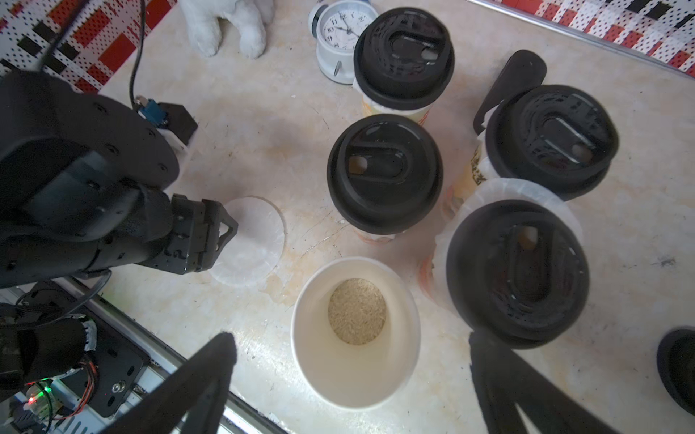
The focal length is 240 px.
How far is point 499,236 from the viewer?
15.1 centimetres

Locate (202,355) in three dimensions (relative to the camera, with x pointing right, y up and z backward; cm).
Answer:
(-4.8, -4.3, -7.9)

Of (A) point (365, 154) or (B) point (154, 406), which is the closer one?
(B) point (154, 406)

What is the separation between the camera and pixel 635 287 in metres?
0.32

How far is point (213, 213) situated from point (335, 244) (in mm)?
161

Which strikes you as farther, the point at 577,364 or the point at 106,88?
the point at 106,88

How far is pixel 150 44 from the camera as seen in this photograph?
0.46 metres

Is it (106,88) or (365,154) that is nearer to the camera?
(365,154)

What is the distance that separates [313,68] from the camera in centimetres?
43.0

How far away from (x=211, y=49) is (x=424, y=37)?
0.41 meters

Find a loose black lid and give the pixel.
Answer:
(677, 371)

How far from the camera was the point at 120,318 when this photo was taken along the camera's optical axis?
330 millimetres

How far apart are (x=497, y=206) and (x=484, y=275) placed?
4.5 centimetres

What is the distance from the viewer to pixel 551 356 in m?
0.30

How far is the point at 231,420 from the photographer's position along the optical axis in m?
0.30

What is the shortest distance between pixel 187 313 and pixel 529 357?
0.45m

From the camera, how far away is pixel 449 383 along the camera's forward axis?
30.0cm

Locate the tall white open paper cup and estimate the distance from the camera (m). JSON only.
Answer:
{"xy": [398, 360], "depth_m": 0.181}

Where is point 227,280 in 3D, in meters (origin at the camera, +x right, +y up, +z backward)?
(-0.170, -0.087, -0.339)
